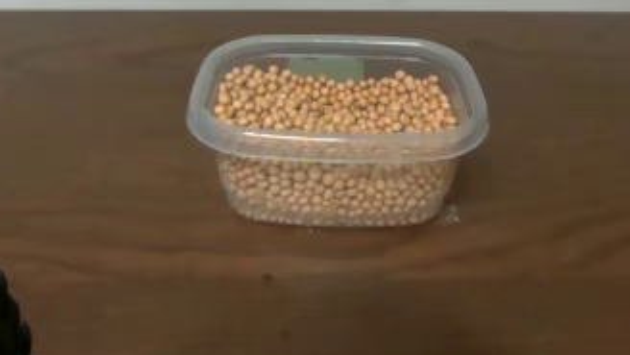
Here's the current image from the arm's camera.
Operator: Is the spot at x=627, y=242 more in the foreground than the spot at x=333, y=160?
Robot: nope
Operator: Is the spot at x=79, y=309 more in the foreground than the spot at x=39, y=196?
Robot: yep
Operator: The spot at x=25, y=296 is how far from the camera (cm)?
Robot: approximately 31.8 centimetres
Operator: Looking at this photo, what's the depth of the spot at x=315, y=217 (cm)?
Robot: approximately 35.1 centimetres
